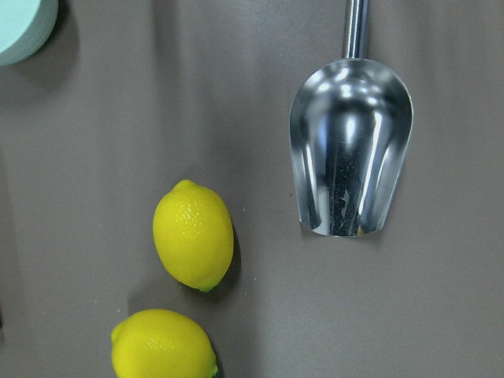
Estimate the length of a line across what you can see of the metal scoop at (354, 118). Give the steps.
Real size ~ 9.6 cm
Endpoints: (290, 118), (412, 118)
Size in pixels = 412 - 290 = 122 px
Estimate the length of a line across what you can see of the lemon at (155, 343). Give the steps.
Real size ~ 8.0 cm
Endpoints: (112, 343), (209, 343)
Size in pixels = 209 - 112 = 97 px
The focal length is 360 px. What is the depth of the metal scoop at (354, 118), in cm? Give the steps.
Depth = focal length * real size / size in pixels = 360 * 9.6 / 122 = 28.3 cm
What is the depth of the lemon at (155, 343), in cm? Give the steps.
Depth = focal length * real size / size in pixels = 360 * 8.0 / 97 = 29.7 cm
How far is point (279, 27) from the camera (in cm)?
34.1
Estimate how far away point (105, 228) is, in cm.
35.3
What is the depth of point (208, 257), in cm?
28.3
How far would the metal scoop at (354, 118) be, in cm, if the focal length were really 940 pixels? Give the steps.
Depth = focal length * real size / size in pixels = 940 * 9.6 / 122 = 74.0 cm
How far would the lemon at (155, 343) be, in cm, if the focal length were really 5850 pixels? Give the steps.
Depth = focal length * real size / size in pixels = 5850 * 8.0 / 97 = 482.5 cm
